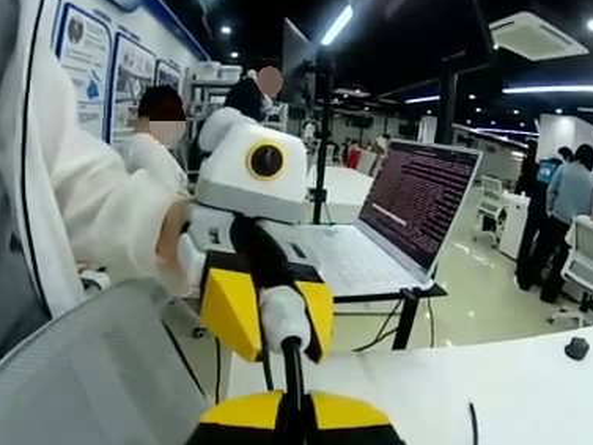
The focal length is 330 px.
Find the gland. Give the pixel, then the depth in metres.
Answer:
(282, 319), 0.132 metres

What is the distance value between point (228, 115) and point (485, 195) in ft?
15.98

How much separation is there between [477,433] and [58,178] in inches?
25.54

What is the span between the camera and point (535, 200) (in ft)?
9.18

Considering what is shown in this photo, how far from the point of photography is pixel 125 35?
2037 millimetres

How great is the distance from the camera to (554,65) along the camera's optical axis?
122.24 inches

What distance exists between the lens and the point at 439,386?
0.49 meters

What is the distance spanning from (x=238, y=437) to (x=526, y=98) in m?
6.40

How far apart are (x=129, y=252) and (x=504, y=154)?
21.137ft

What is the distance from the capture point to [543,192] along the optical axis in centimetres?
266.1

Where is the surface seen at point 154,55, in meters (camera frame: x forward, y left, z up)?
(2.695, 1.351, 1.623)

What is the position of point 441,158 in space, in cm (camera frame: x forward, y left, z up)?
(57.8, -27.2, 12.5)

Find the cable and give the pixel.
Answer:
(293, 373)

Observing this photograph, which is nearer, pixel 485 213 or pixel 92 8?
pixel 92 8

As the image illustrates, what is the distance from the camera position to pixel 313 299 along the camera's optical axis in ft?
0.54

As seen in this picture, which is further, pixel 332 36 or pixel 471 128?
pixel 471 128

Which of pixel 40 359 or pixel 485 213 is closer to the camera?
pixel 40 359

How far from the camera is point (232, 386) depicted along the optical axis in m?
0.46

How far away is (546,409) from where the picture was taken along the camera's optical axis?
15.50 inches
